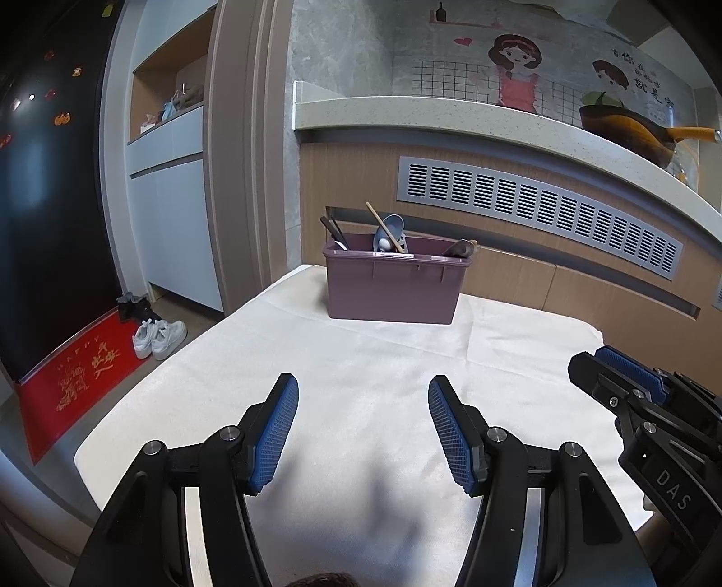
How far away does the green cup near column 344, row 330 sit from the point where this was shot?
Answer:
I don't see the green cup anywhere in the frame.
Is there a grey-blue spoon in this image?
Answer:
Yep.
Give a pixel on the purple plastic bin, and its distance along the optical axis in centimetres.
Answer:
column 391, row 285, 36.1 cm
